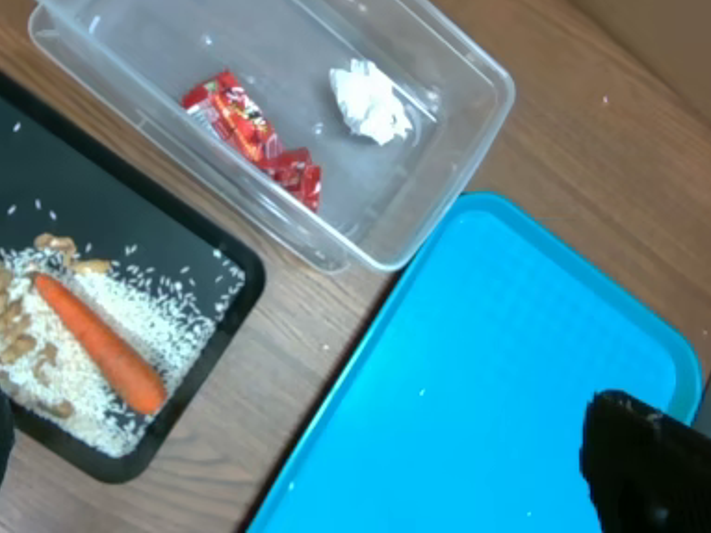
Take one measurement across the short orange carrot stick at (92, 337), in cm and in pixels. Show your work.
Actual span ≈ 13.0 cm
Edge pixels: (33, 278), (160, 405)
Span in pixels = √((160 - 33)² + (405 - 278)²) = 180 px
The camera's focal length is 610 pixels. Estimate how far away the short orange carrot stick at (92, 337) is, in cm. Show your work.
Distance = focal length × actual span / span in pixels = 610 × 13.0 / 180 = 44.1 cm
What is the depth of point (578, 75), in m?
0.60
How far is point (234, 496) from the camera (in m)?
0.45
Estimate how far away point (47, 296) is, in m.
0.43
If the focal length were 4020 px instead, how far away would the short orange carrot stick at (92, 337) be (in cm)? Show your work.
Distance = focal length × actual span / span in pixels = 4020 × 13.0 / 180 = 290.3 cm
